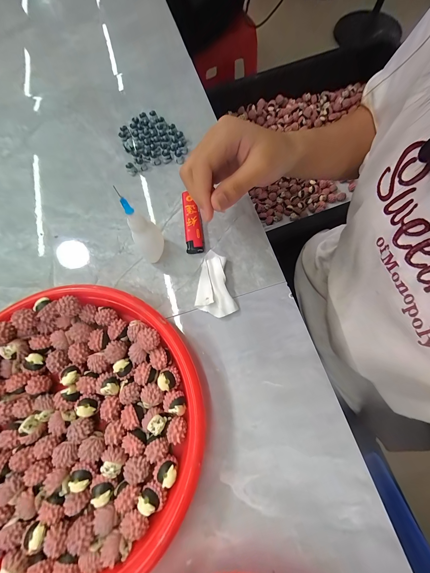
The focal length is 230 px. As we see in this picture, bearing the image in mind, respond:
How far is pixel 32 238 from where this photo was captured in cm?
26.7

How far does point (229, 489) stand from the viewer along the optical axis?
18.8cm

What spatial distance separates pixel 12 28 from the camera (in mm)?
446

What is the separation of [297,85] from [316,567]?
0.891 m

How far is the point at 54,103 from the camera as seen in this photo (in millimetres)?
327

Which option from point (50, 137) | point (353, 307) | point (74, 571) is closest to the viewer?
point (74, 571)

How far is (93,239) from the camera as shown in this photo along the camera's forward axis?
0.873 ft

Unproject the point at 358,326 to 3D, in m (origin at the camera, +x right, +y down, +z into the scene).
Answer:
(0.165, 0.046, 0.260)

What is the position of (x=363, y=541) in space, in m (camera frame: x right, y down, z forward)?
(0.114, 0.196, 0.174)

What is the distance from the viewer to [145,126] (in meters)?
0.303

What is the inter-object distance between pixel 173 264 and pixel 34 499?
0.228m

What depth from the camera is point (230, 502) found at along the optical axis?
0.609 feet

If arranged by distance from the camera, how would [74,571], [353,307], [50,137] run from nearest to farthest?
[74,571] → [353,307] → [50,137]

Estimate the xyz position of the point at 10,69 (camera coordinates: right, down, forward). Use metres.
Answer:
(-0.331, -0.351, 0.365)

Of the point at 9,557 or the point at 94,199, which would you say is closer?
the point at 9,557

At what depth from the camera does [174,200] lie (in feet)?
0.910

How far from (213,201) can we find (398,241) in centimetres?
16.6

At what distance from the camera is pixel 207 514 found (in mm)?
184

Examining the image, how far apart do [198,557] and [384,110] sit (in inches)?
18.01

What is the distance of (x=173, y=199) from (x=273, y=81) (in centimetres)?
51.4

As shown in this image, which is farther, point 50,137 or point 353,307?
point 50,137

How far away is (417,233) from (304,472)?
0.717ft

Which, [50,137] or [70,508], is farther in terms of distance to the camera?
[50,137]
